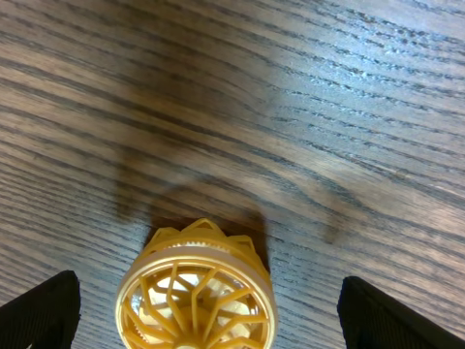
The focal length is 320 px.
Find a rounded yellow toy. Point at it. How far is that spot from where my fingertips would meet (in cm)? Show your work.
Where the fingertips would meet: at (207, 286), depth ≈ 9.5 cm
Rounded yellow toy: at (196, 300), depth ≈ 9.2 cm
Forward = object depth - fingertip depth = 9.2 - 9.5 = -0.3 cm
Right of the fingertips ≈ -0.3 cm
Down from the fingertips ≈ 0.3 cm
Total distance = √(forward² + right² + down²) = √((-0.3)² + (-0.3)² + 0.3²) = 0.5 cm
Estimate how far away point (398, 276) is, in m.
0.110
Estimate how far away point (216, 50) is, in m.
0.094
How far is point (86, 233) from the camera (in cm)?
11.8
